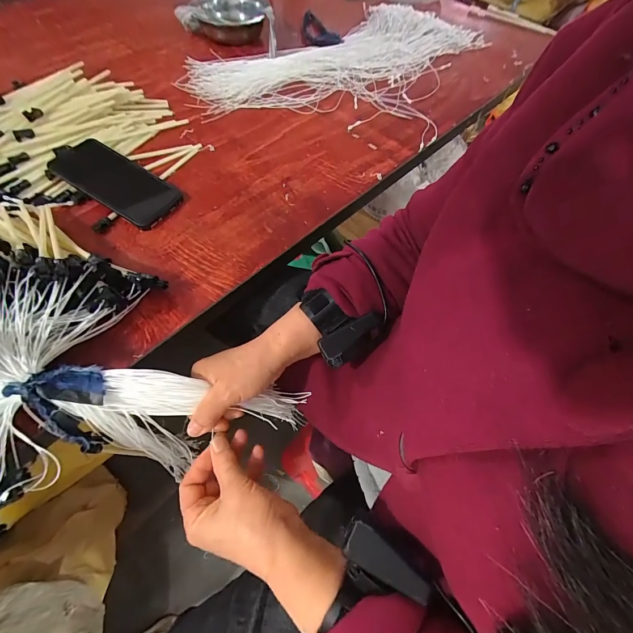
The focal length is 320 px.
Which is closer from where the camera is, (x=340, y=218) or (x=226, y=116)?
(x=340, y=218)

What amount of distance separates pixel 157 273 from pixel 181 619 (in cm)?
67.2

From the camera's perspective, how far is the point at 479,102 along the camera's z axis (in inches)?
23.79

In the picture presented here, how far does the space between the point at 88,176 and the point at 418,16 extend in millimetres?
823

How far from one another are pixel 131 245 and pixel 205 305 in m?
0.137

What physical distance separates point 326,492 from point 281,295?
0.277 meters

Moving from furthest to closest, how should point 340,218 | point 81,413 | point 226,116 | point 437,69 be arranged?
1. point 437,69
2. point 226,116
3. point 340,218
4. point 81,413

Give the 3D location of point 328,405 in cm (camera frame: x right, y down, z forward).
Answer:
(1.4, 10.0, 35.6)

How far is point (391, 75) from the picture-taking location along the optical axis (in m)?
0.627

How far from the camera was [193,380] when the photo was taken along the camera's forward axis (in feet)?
1.030

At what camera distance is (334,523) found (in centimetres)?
38.1

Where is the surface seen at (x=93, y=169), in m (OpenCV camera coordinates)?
(-0.301, -0.198, 0.428)

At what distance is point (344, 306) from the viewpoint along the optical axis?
337 millimetres

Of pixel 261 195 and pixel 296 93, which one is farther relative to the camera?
pixel 296 93

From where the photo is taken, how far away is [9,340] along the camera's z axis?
278 mm

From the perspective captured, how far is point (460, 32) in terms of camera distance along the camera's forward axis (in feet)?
2.393

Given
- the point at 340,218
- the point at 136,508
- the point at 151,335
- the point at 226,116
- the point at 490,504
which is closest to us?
the point at 490,504

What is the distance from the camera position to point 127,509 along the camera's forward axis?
28.45 inches

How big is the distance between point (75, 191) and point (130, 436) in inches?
13.44

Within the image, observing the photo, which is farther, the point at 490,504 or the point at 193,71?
the point at 193,71

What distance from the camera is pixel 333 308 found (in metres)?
0.339

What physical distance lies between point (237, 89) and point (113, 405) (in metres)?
0.558

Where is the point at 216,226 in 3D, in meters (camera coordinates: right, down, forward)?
(-0.134, -0.121, 0.426)
